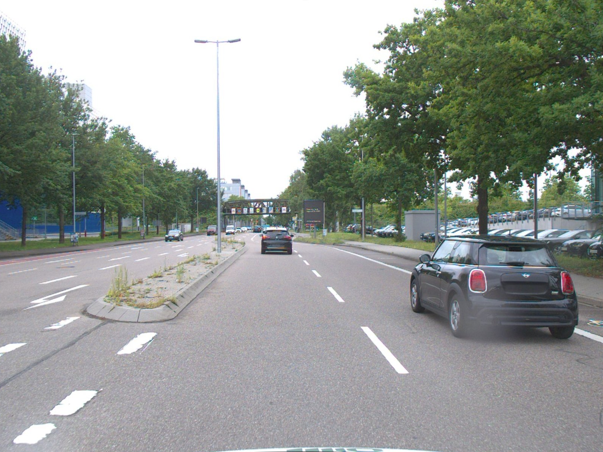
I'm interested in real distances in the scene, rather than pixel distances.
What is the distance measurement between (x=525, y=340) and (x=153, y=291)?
288 inches

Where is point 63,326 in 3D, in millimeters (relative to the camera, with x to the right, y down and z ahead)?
(-3612, 1461, 9262)

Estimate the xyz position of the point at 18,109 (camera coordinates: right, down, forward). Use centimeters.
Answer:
(-1999, -786, 4296)

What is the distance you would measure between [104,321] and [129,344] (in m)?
1.93

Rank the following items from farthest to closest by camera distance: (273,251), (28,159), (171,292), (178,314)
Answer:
(28,159) → (273,251) → (171,292) → (178,314)

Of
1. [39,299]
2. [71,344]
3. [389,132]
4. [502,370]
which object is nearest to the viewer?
[502,370]

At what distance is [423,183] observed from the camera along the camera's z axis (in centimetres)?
4779

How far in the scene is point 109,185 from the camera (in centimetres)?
6499

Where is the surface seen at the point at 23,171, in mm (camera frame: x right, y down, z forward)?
(-20635, -3809, 45108)

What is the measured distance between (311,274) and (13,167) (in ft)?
104

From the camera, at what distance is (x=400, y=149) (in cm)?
2875

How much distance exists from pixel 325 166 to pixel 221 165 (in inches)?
1502

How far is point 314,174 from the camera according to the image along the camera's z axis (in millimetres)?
67769

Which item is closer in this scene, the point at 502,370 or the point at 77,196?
the point at 502,370

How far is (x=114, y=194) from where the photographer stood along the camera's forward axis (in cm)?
7851

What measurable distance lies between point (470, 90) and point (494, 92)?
203 centimetres

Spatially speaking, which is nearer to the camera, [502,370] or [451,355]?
[502,370]

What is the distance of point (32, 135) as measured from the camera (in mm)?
45418

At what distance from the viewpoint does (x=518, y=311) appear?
778 centimetres

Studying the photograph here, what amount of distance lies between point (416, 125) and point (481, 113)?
9.27m

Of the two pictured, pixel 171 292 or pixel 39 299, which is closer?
pixel 171 292

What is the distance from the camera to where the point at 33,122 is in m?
47.0

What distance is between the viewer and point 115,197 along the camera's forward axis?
78.5 metres
